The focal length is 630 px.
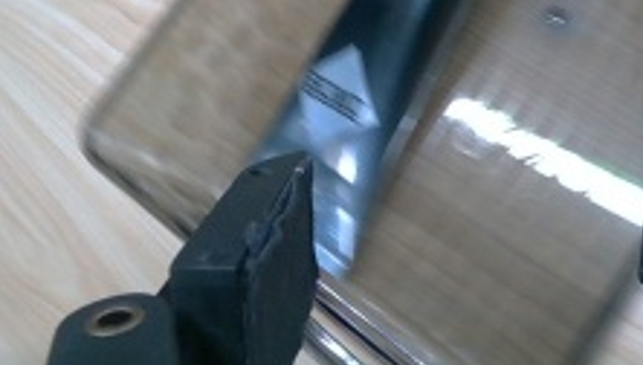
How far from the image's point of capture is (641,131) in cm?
19.8

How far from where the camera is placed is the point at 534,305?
0.653ft

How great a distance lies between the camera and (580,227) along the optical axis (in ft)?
0.652

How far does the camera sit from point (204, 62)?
0.293 m

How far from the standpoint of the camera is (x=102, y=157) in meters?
0.304

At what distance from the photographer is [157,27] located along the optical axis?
1.029 feet

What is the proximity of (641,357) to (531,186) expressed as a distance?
0.213 feet

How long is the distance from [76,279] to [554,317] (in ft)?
0.661

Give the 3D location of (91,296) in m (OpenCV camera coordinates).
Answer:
(-0.095, 0.048, 0.285)

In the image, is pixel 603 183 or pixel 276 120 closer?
pixel 603 183

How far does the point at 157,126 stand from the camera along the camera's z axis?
295 mm

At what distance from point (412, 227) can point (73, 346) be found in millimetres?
167

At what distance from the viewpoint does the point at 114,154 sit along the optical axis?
0.301 metres

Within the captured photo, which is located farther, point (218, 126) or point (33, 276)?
point (33, 276)

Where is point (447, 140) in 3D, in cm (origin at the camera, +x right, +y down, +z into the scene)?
(4.7, -1.5, 22.8)

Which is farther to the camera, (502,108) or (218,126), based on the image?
(218,126)

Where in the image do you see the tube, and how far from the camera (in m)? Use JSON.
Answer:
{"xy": [383, 68], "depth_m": 0.227}

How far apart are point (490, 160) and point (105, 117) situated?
185 millimetres
